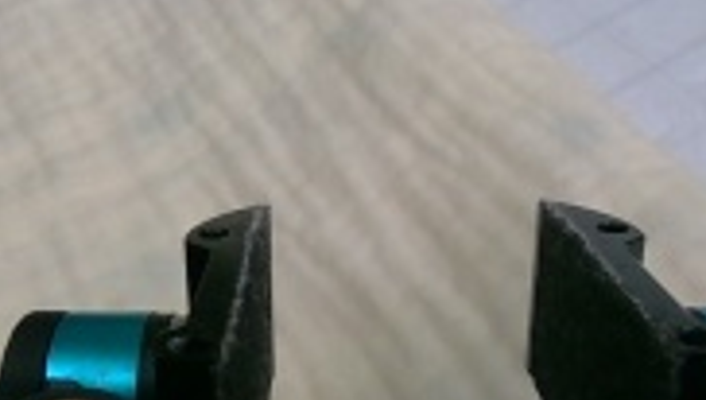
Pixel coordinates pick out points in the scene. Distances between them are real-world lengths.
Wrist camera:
Pixel <657, 324> and pixel <351, 184> sit about 4.6 in from each other.
Seen from the camera, pixel <122, 71> lies further off than pixel <351, 184> by about 1.7 in.
Along the optical axis, pixel <428, 269> is offset behind pixel <564, 363> by 3.1 in.
Measured from the camera, pixel <657, 324> is 2.7 in away.
The camera sees pixel <257, 145> at a depth of 7.7 in.
From where the picture was taken, pixel <149, 99> is about 8.4 in away.
